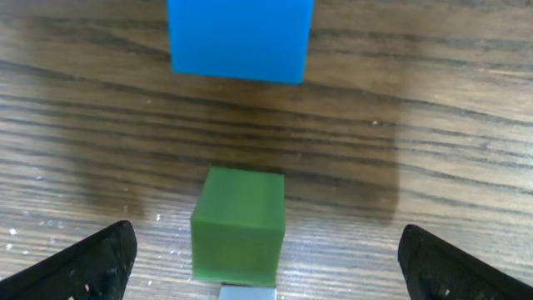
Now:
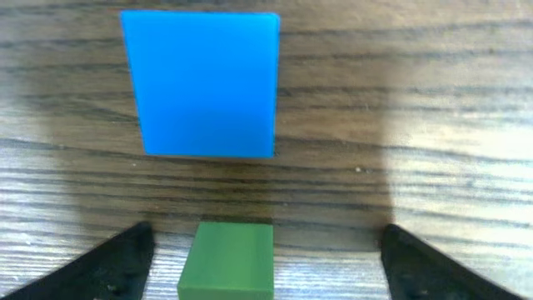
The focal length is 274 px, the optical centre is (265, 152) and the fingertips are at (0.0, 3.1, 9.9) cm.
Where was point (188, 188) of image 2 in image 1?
[202, 131]
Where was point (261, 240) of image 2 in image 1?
[272, 187]
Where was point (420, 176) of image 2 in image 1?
[437, 133]
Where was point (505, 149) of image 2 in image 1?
[525, 111]
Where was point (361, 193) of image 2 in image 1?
[375, 148]
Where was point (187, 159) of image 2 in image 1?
[204, 99]
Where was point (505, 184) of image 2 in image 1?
[519, 148]
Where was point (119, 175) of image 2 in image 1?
[133, 112]
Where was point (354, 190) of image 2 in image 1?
[369, 144]
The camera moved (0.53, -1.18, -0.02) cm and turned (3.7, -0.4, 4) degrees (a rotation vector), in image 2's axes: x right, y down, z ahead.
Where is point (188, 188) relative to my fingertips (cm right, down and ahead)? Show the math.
Same point in image 1: (202, 131)
Lens distortion: small
Corrected for the turn = (202, 131) rotated by (-3.7, 0.4, -4) degrees = (203, 153)
Parallax in y = 153 - 188 = -35 px
Pixels from centre = 153 - 152 = 1 px
Depth = (focal length × move down - pixels from centre × move ahead) / parallax = (274 × (-1.18) - 1 × (-0.02)) / (-35) = (-323.32 - (-0.02)) / (-35) = -323.3 / (-35) = 9.2 cm
Right of the camera = (x - centre x) × depth / focal length = (188 - 265) × 9.2 / 274 = -2.6 cm
Down from the camera = (y - centre y) × depth / focal length = (188 - 152) × 9.2 / 274 = 1.2 cm
From the fingertips = (right, down, depth) - fingertips = (-2.6, 1.2, 9.2) - (0.0, 3.1, 9.9) = (-2.6, -1.9, -0.7) cm
Between the fingers? no
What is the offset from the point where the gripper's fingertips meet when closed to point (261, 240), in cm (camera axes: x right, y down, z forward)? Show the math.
Same point in image 1: (272, 187)
Lens distortion: small
Corrected for the turn = (272, 187) rotated by (-3.7, 0.4, -4) degrees = (277, 205)
Parallax in y = 205 - 240 = -35 px
Pixels from centre = 205 - 152 = 53 px
Depth = (focal length × move down - pixels from centre × move ahead) / parallax = (274 × (-1.18) - 53 × (-0.02)) / (-35) = (-323.32 - (-1.06)) / (-35) = -322.26 / (-35) = 9.2 cm
Right of the camera = (x - centre x) × depth / focal length = (261 - 265) × 9.2 / 274 = -0.1 cm
Down from the camera = (y - centre y) × depth / focal length = (240 - 152) × 9.2 / 274 = 3.0 cm
From the fingertips = (right, down, depth) - fingertips = (-0.1, 3.0, 9.2) - (0.0, 3.1, 9.9) = (-0.1, -0.1, -0.7) cm
Between the fingers? yes
